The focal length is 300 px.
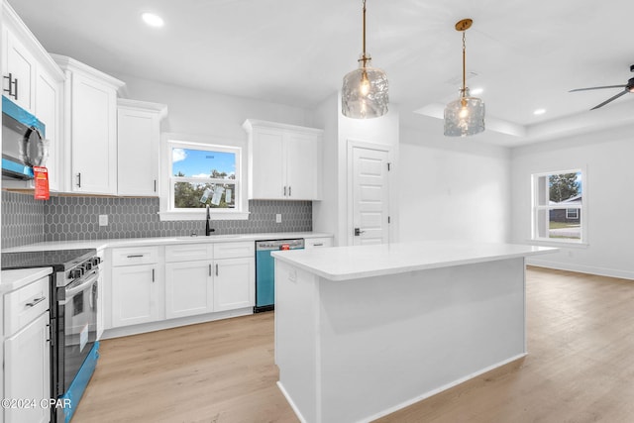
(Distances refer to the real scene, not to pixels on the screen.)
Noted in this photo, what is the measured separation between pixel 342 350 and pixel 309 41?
2661mm

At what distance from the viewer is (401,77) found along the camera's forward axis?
3529mm

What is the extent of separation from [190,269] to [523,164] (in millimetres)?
7183

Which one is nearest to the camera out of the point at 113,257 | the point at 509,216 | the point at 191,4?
the point at 191,4

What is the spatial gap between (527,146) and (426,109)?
3.57 metres

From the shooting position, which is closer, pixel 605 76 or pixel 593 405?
pixel 593 405

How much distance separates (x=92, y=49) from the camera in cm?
288

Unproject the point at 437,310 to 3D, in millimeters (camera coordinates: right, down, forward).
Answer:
(804, 661, 1971)

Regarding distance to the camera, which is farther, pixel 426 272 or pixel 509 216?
pixel 509 216

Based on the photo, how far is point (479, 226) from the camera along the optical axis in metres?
6.33

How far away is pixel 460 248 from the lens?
2324 millimetres

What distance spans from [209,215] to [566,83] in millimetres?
4989

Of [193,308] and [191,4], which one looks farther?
[193,308]

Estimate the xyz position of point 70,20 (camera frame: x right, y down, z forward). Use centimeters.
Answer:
(-207, -161, 248)

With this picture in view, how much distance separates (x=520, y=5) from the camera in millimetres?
2359

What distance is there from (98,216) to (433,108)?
4.83 meters

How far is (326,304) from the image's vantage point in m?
1.57

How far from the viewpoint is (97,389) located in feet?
6.65

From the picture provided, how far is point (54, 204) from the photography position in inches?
120

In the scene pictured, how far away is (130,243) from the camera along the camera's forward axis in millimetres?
2883

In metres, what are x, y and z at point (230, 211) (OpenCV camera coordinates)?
(-1.17, 0.00, 3.97)

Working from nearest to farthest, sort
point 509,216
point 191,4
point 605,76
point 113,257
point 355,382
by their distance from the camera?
point 355,382 → point 191,4 → point 113,257 → point 605,76 → point 509,216

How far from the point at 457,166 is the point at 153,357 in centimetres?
589
